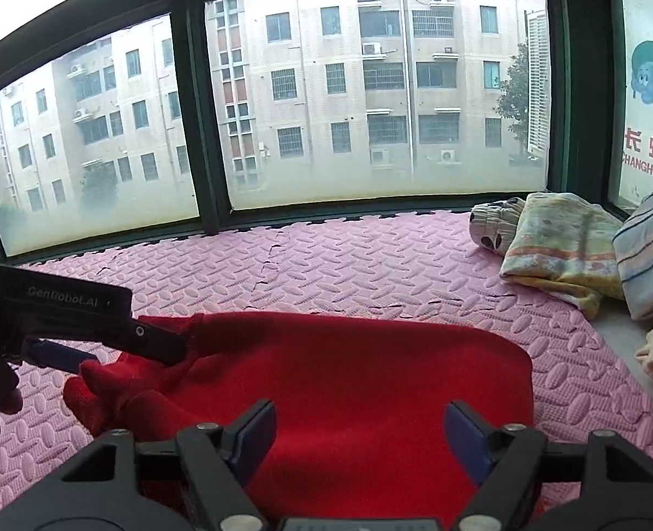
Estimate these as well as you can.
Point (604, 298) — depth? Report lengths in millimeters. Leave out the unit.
339
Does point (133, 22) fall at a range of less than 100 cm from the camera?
Yes
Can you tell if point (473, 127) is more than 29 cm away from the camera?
Yes
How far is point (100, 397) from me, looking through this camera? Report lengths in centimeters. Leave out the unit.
17.9
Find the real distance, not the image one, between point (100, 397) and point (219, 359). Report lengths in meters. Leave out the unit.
0.075
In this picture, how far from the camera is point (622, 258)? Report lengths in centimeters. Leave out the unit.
32.5
